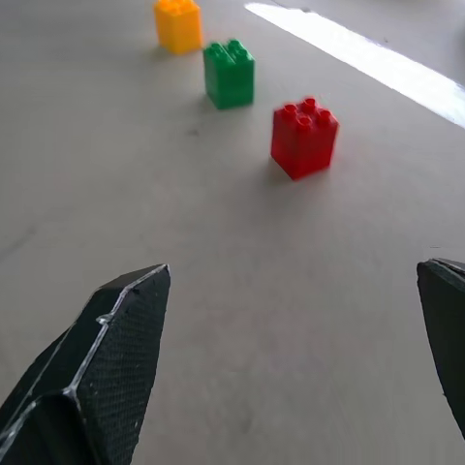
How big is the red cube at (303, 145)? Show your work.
Physical size ≈ 5.1 cm
Opposite edges: (301, 177), (307, 97)
Size in the image = √((307 − 301)² + (177 − 97)²) = 80 px
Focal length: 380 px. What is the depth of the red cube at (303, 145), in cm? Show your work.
Distance = focal length × physical size ÷ size in the image = 380 × 5.1 ÷ 80 = 24.2 cm
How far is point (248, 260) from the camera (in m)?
0.207
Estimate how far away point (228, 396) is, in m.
0.160
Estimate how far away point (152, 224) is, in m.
0.221
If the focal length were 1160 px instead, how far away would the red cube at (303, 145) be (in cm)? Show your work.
Distance = focal length × physical size ÷ size in the image = 1160 × 5.1 ÷ 80 = 74.0 cm
